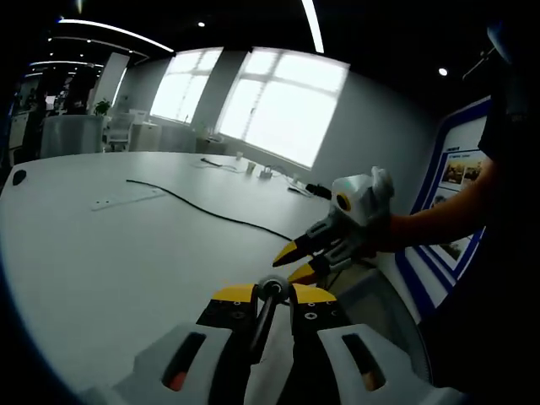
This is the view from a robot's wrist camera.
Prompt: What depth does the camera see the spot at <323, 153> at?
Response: 2.351 meters

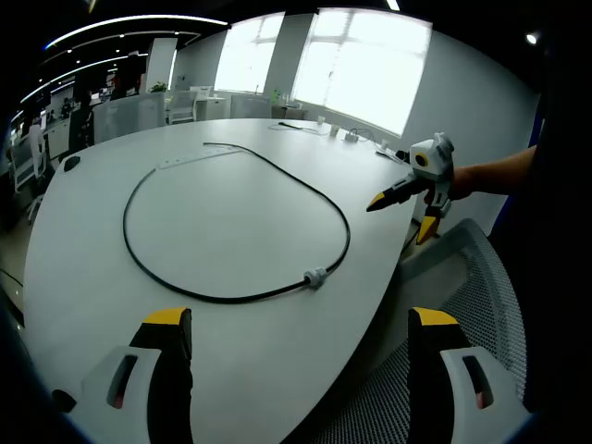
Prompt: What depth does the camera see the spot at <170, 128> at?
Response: 0.779 meters

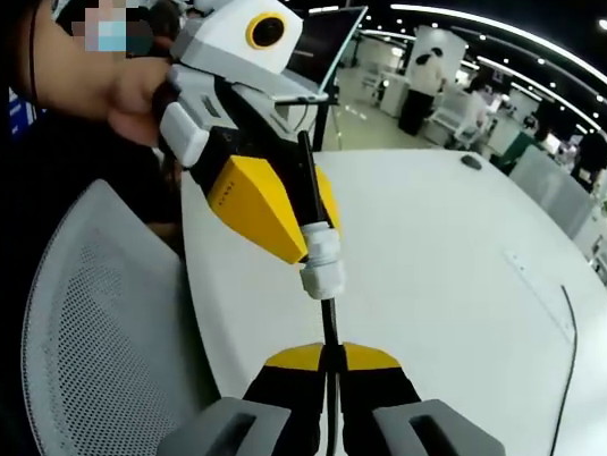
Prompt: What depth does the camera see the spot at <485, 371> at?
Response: 0.217 meters

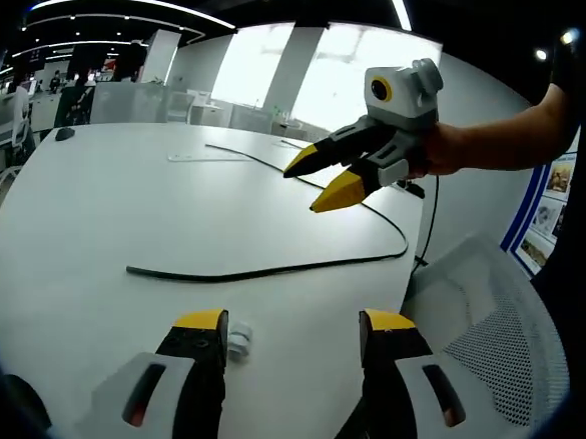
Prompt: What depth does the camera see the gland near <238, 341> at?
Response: 0.151 meters

